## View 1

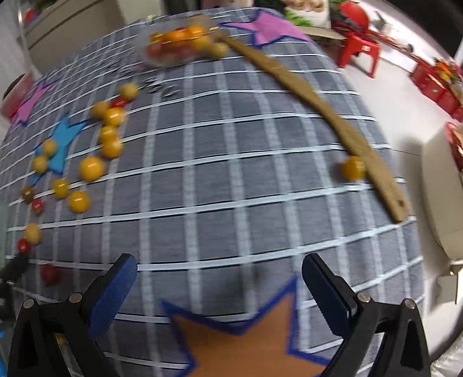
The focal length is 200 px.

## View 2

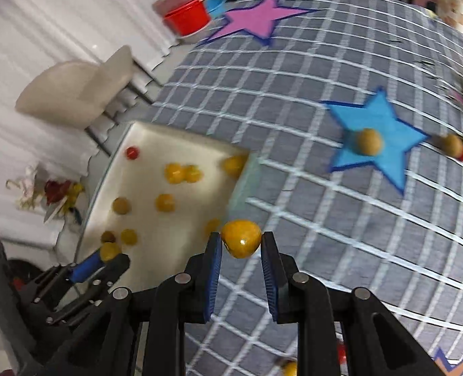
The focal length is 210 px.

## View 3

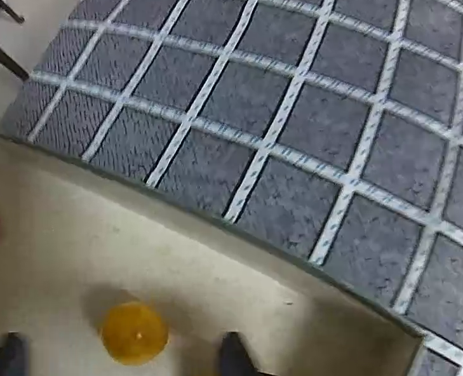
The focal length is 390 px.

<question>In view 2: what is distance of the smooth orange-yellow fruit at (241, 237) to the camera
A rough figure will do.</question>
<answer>11 cm</answer>
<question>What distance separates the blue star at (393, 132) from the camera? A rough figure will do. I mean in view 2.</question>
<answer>16 cm</answer>
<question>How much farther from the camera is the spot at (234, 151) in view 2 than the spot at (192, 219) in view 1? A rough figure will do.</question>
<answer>5 cm</answer>
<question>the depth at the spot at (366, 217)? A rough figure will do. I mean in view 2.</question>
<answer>16 cm</answer>
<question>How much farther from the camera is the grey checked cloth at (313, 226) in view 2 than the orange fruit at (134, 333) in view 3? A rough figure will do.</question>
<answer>5 cm</answer>
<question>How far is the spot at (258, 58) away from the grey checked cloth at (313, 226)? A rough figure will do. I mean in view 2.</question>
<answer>25 cm</answer>
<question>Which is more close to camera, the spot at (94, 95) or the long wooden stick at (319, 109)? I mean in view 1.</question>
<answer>the long wooden stick at (319, 109)</answer>
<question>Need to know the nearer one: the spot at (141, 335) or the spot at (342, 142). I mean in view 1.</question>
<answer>the spot at (141, 335)</answer>
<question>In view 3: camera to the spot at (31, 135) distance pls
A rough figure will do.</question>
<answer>19 cm</answer>
